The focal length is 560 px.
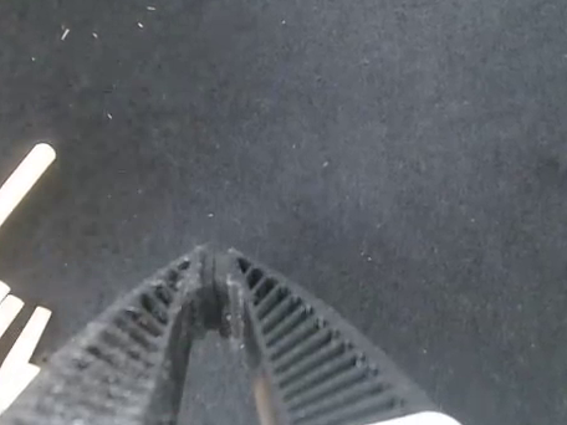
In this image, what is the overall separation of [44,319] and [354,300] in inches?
3.23

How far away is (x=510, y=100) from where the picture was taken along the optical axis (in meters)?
0.165

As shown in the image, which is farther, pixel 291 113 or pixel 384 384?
pixel 291 113

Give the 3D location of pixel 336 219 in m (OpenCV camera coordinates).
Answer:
(0.015, 0.002, 0.157)

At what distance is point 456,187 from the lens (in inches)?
6.31

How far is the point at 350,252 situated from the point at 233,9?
7.9cm

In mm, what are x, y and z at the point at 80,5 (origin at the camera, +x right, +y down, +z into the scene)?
(-59, -60, 161)

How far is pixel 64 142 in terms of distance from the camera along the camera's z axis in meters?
0.155

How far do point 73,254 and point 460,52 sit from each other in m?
0.124

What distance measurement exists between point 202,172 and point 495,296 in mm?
87

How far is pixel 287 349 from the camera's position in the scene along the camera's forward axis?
0.104m

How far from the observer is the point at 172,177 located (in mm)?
155

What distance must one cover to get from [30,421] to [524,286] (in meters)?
0.126

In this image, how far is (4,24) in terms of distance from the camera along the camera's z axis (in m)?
0.159

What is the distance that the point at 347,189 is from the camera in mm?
158

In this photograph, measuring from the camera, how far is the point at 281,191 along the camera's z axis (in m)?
0.157

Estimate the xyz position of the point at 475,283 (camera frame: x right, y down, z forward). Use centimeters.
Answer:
(5.2, 1.9, 15.6)

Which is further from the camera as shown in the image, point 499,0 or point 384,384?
point 499,0

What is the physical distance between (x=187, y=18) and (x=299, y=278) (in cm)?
8.2

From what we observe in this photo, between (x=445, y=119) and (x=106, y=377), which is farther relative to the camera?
(x=445, y=119)

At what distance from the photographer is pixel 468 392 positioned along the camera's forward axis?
0.498 feet
